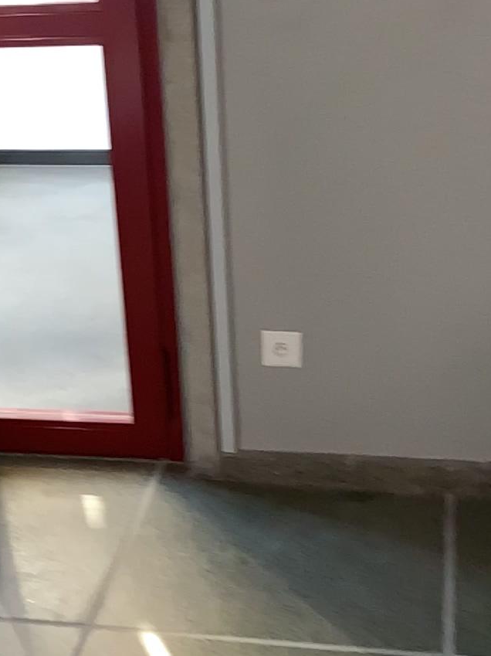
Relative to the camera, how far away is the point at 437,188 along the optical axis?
8.54ft

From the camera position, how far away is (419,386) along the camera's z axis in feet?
9.13

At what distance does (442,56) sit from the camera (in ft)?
8.19

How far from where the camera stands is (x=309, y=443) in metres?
2.89

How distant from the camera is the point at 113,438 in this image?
2.99m

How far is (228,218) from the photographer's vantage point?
2.70 metres

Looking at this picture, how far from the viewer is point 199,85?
259 cm

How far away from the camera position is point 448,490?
2828mm

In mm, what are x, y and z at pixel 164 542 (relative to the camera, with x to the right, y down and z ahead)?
(-177, 471, 2689)

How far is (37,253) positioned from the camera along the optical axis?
14.9 ft
